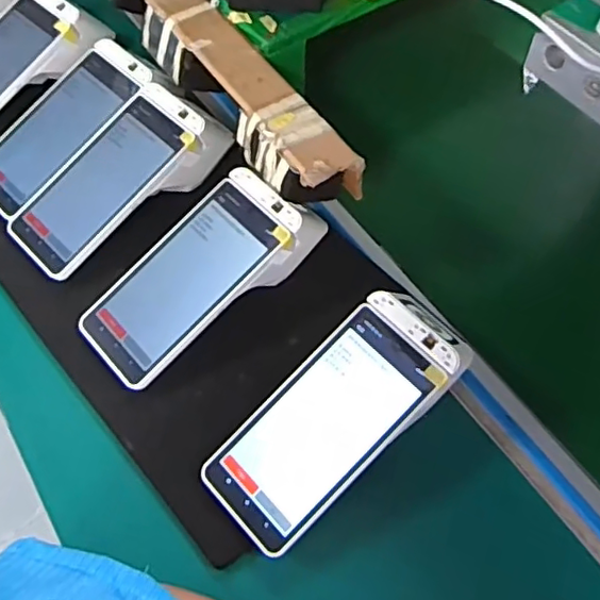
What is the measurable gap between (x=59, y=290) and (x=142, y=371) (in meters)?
0.11

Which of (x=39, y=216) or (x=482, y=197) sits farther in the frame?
(x=482, y=197)

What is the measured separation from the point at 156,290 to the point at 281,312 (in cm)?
10.2

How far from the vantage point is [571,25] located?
1.293 feet

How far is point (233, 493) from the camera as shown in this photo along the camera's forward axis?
0.42m

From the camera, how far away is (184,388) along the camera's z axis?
477 mm

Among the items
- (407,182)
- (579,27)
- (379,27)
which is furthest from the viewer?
(407,182)

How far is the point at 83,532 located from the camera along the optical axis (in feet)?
1.41

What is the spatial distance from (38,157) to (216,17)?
20.5 cm

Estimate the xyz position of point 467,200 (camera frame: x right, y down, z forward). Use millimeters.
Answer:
(205, -121, 763)

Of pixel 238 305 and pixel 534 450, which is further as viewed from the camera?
pixel 238 305

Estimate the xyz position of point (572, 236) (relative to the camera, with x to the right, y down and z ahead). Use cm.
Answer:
(31.6, -7.3, 72.3)

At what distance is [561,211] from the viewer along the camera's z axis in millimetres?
724

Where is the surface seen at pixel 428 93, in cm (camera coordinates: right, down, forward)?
(14.8, -24.0, 72.4)

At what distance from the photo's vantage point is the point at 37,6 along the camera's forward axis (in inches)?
24.61

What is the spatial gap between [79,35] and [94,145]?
0.15m

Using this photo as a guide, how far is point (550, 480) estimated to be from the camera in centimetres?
45.1

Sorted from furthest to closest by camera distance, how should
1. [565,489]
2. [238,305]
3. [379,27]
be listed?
[379,27], [238,305], [565,489]

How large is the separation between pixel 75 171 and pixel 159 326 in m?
0.18

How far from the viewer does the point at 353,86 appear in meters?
0.72

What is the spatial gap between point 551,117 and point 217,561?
577mm

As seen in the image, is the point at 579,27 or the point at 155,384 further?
the point at 155,384

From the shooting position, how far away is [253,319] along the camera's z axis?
0.51 metres
